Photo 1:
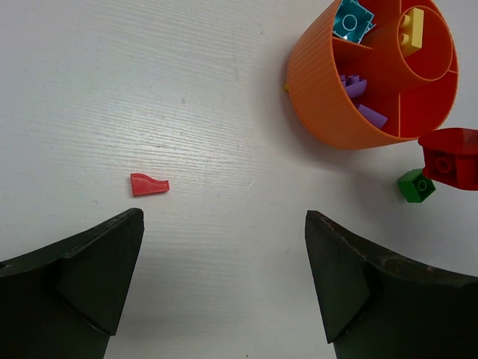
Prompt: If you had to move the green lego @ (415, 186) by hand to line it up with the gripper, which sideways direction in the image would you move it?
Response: Left

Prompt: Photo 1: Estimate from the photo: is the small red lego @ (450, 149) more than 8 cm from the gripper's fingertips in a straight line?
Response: Yep

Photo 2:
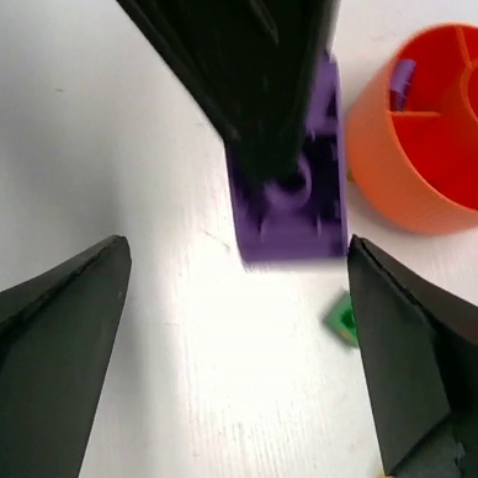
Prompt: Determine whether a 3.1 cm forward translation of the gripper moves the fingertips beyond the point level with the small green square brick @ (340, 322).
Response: Nope

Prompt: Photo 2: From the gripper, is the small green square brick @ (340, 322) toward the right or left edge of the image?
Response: Right

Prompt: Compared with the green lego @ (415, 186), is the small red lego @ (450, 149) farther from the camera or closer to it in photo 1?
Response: Closer

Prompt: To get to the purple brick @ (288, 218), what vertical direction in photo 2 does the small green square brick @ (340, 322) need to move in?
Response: Up

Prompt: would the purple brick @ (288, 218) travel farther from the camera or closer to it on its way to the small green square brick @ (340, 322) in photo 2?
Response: Farther

